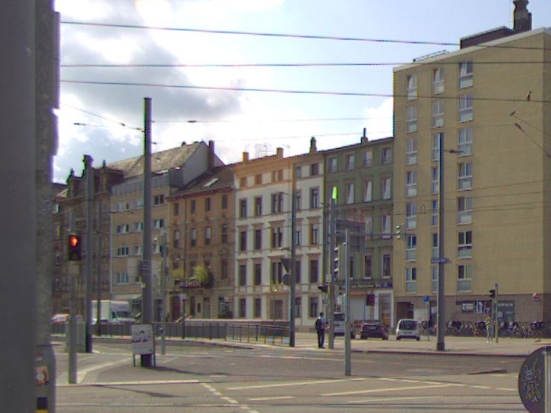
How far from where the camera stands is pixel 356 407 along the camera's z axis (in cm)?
1187

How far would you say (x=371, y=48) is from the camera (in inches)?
85.1

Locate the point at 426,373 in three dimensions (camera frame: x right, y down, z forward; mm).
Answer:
(3511, 3750, 17917)

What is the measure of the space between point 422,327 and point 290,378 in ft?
125

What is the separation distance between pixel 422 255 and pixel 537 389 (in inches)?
2082

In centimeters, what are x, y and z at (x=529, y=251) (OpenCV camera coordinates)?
(1940, 317, 5794)

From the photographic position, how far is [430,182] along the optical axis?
66578 mm

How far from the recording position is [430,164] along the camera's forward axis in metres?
66.7

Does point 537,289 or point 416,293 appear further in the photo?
point 416,293

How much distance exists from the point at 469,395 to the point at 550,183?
4801 cm

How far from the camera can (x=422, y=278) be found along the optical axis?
66202 mm

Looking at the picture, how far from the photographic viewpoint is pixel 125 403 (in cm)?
1267

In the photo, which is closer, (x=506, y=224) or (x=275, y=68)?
(x=275, y=68)

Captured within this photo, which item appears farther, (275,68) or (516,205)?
(516,205)

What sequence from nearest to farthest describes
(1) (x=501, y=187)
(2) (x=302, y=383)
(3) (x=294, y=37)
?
(3) (x=294, y=37) → (2) (x=302, y=383) → (1) (x=501, y=187)

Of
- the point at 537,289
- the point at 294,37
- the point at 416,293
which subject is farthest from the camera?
the point at 416,293

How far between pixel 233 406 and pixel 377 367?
26.8 ft

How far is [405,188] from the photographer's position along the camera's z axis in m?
68.7

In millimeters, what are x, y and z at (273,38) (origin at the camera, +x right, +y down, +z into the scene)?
(5, -417, 2135)

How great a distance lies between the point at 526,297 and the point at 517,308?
123 centimetres

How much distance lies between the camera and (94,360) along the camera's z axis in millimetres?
23298

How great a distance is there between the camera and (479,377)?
16.9 meters

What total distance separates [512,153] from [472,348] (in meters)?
32.8
